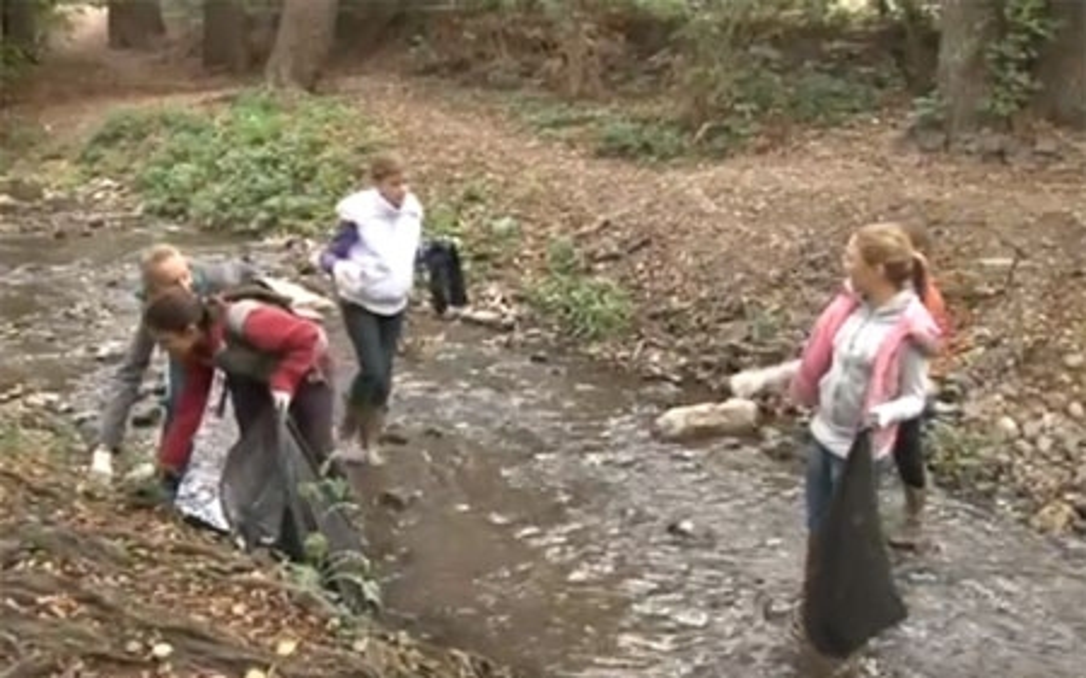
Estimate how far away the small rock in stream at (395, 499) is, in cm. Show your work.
Opposite edges: (379, 493), (416, 501)
Real size ≈ 19.4 cm
Size in the image = sqrt((416 - 379)^2 + (501 - 493)^2) = 38 px
Focal length ≈ 1880 px
Distance from the camera = focal length * real size / size in the image = 1880 * 19.4 / 38 = 959.8 cm
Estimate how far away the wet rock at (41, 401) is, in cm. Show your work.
Opposite edges: (23, 399), (59, 400)
Real size ≈ 21.8 cm
Size in the image = sqrt((59 - 23)^2 + (400 - 399)^2) = 36 px
Distance from the camera = focal length * real size / size in the image = 1880 * 21.8 / 36 = 1138.4 cm
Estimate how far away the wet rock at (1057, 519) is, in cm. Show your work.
Opposite edges: (1030, 518), (1079, 518)
Real size ≈ 24.3 cm
Size in the image = 1079 - 1030 = 49 px
Distance from the camera = focal length * real size / size in the image = 1880 * 24.3 / 49 = 932.3 cm
